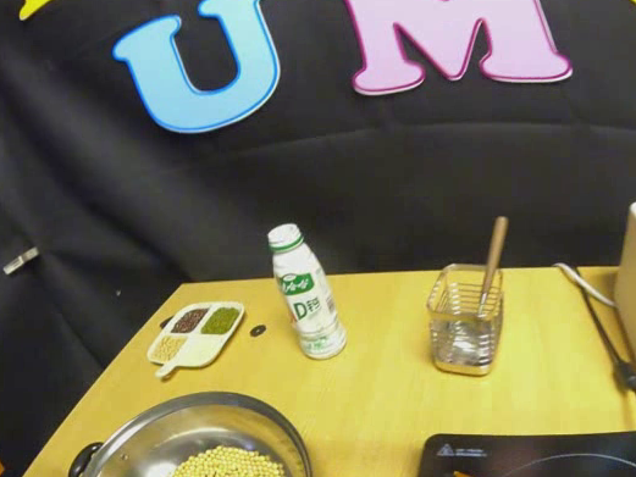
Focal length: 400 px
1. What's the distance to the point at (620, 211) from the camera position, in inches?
24.4
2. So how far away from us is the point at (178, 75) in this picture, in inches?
26.3
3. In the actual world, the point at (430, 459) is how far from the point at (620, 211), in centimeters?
67.8
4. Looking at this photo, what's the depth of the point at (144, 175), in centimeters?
77.4
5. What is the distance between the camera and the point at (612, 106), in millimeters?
541
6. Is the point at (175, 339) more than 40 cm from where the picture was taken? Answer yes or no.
Yes
